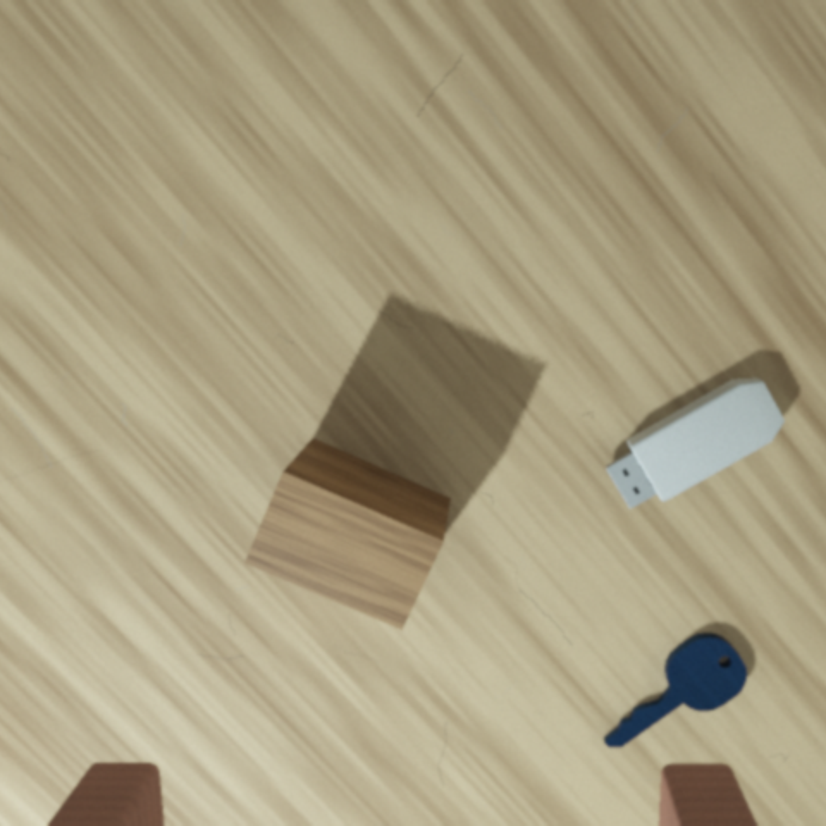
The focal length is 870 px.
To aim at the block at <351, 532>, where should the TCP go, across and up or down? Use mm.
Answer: Left 24 mm, up 2 mm
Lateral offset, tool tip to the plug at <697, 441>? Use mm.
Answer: Right 70 mm
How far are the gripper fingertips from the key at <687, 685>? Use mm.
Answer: Around 166 mm
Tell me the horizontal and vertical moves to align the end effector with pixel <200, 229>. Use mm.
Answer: Left 69 mm, up 77 mm
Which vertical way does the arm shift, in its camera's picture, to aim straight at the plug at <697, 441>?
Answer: Up
